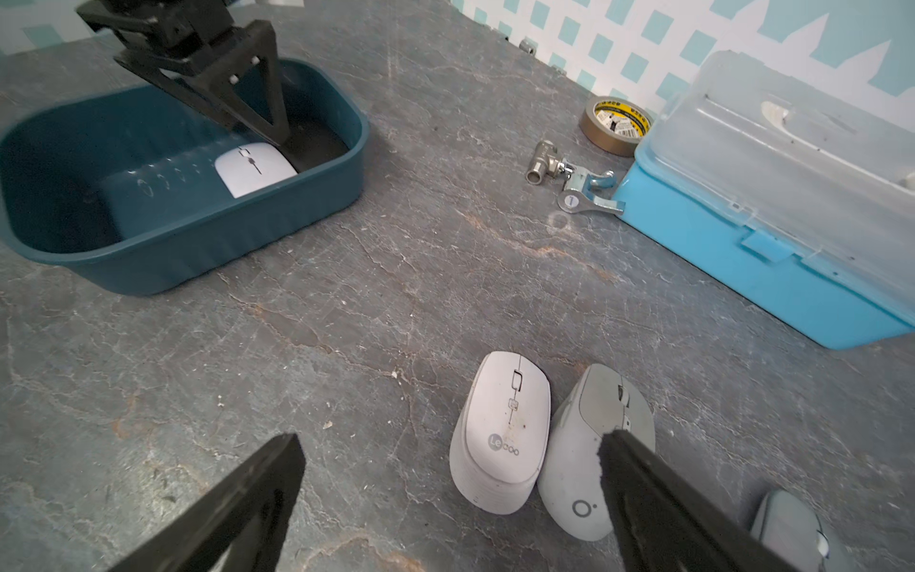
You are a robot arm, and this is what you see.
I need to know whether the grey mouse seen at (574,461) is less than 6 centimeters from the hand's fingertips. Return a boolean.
false
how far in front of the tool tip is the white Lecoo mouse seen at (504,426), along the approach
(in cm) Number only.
8.4
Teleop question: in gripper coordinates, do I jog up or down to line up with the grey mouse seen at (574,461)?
down
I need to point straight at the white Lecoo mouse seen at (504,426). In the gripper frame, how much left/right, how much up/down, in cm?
right by 3.4, then down by 8.7
